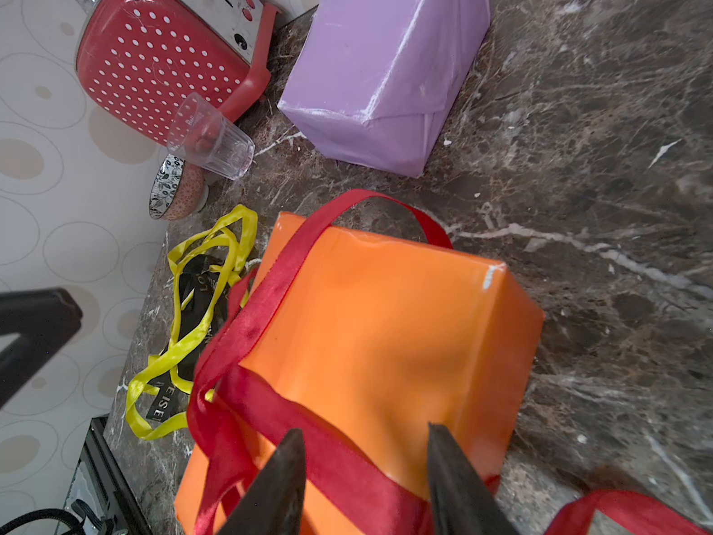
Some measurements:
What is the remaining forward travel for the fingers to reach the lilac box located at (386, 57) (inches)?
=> around 7 inches
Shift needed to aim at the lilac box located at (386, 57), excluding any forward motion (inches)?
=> right: 1 inch, then up: 5 inches
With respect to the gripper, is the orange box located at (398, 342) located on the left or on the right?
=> right
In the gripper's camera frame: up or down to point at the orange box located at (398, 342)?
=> up
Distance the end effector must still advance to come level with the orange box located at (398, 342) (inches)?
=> around 1 inch
